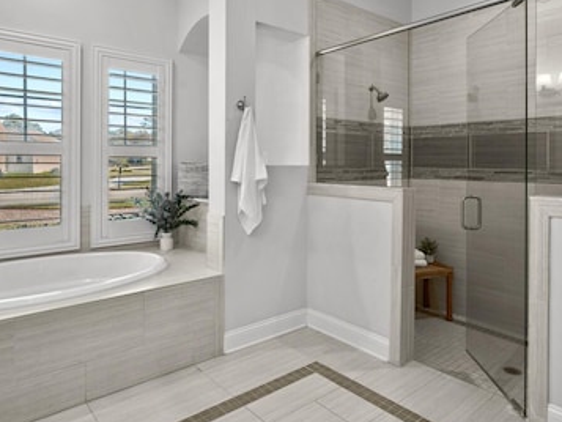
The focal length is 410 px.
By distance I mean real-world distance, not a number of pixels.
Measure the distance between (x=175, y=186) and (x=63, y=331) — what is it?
1.69 meters

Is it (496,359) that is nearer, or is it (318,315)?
(496,359)

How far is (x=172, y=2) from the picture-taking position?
11.2 feet

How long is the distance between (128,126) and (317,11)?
1.74 meters

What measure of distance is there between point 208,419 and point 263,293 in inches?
36.1

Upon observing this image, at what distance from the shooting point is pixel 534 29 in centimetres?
188

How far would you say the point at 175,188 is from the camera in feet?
11.9

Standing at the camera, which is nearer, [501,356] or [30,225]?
[501,356]

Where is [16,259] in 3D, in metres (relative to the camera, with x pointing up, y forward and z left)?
(-0.31, 2.99, 1.81)

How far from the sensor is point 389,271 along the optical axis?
8.28 ft

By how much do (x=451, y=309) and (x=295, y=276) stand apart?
1.23 metres

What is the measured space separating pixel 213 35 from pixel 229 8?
0.20 meters

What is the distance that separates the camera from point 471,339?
101 inches

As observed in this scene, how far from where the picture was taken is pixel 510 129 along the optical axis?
199 centimetres

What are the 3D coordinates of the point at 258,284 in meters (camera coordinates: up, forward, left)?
(-0.47, 2.82, 0.14)

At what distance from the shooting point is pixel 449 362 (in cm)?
258

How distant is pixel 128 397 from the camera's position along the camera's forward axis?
89.3 inches

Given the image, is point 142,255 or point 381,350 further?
point 142,255

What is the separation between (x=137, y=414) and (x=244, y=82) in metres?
1.90

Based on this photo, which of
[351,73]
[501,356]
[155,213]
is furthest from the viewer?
[155,213]

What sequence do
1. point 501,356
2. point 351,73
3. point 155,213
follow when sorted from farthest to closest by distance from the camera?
point 155,213 → point 351,73 → point 501,356

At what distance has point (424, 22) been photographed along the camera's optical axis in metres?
2.28

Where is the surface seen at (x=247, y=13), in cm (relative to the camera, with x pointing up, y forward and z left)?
(127, 253, 21)
